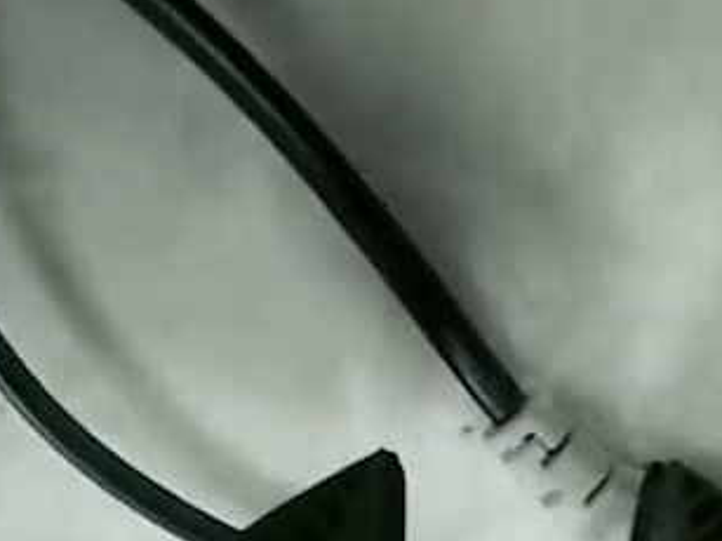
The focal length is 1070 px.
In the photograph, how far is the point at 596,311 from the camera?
0.111 metres

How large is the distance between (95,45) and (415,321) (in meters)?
0.042

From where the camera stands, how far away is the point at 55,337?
0.394 feet

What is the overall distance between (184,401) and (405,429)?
2.5cm

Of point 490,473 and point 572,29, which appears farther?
point 490,473

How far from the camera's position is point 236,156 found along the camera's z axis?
109 millimetres

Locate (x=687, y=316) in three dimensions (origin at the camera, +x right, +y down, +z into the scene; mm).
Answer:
(34, 5, 110)

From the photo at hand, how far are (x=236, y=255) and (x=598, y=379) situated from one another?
1.62 inches

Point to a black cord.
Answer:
[250,85]

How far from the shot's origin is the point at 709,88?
0.329 feet

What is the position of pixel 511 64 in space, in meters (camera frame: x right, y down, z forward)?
(0.014, -0.019, 0.102)

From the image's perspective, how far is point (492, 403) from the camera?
0.116 meters

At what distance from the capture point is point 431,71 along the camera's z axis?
103mm

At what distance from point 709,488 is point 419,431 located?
33mm

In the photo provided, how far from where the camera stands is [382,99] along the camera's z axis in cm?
10.5

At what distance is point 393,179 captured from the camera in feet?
0.355
